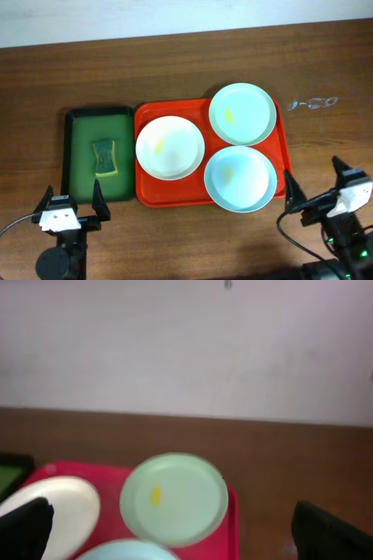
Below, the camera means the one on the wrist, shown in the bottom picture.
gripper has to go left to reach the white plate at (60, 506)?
Yes.
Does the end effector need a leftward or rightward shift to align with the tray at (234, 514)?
right
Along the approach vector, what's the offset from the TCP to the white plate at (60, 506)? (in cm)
28
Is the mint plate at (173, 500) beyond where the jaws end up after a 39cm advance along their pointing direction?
No.
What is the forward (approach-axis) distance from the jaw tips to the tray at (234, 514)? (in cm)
24
